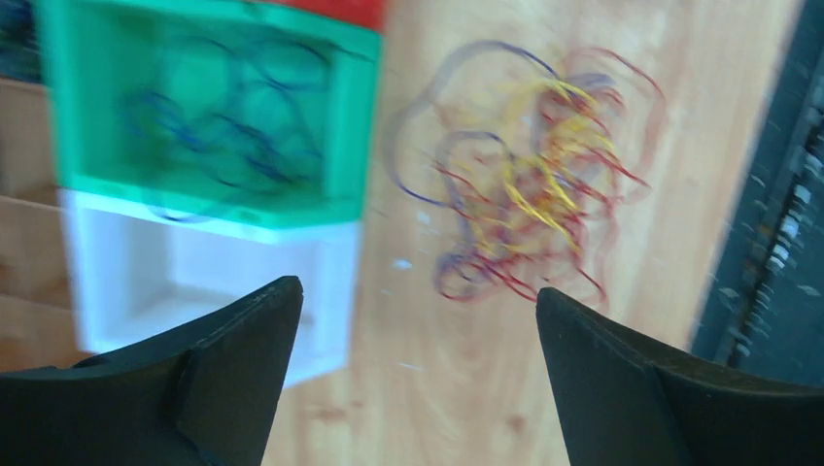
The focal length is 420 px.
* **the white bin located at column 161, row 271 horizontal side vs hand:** left
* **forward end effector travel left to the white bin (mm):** 116
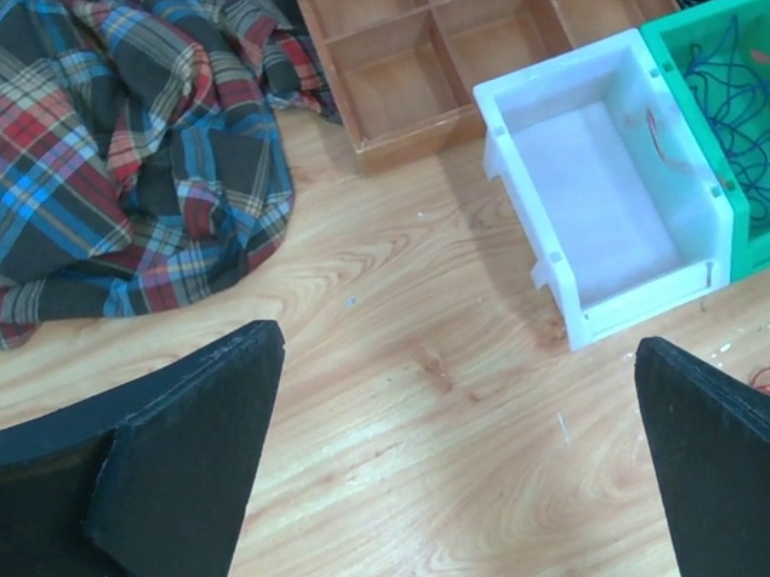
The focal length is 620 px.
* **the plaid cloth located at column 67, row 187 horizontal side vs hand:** left
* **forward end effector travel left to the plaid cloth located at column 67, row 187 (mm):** 210
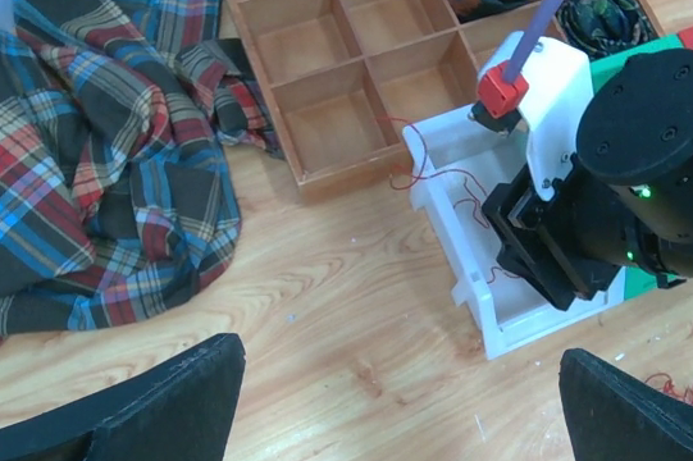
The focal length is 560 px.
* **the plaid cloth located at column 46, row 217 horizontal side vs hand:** left
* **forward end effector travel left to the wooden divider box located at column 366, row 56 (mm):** 355
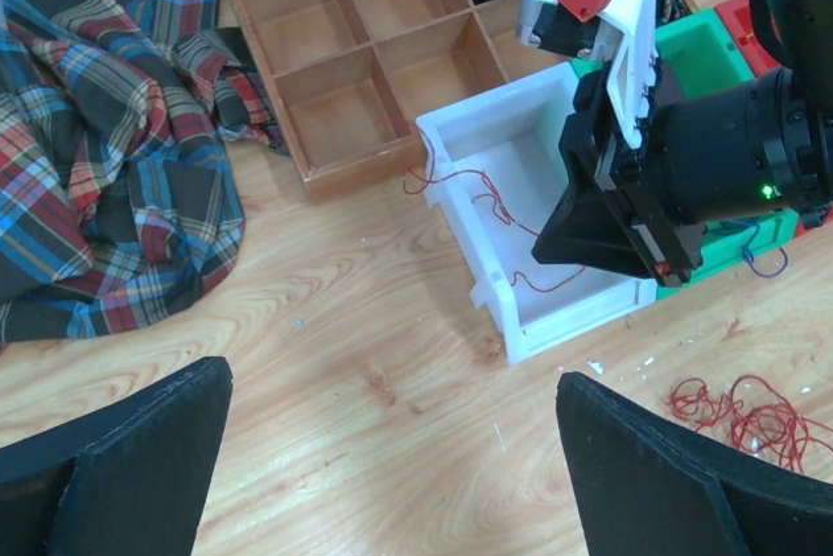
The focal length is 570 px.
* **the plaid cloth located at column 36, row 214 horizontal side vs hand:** left
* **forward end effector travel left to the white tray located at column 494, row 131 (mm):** 310
